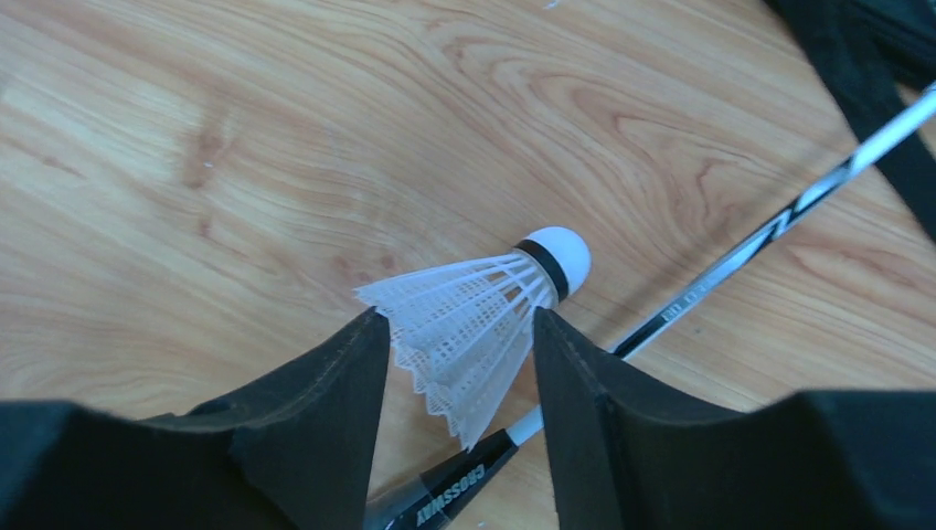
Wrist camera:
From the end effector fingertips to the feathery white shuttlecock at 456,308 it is 6 mm.
